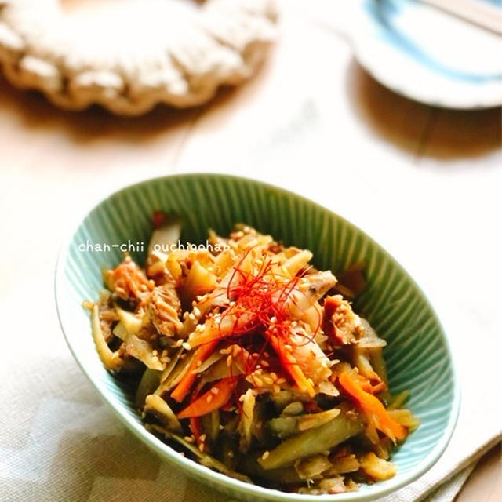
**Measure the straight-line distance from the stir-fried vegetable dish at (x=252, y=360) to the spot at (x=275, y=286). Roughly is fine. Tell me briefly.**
roughly 3cm

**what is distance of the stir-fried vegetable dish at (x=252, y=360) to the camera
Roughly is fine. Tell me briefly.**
36cm from the camera.

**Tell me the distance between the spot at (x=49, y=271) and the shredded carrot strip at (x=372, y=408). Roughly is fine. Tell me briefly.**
Best guess: 15cm.

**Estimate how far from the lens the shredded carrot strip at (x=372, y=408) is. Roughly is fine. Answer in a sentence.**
That's 37cm.

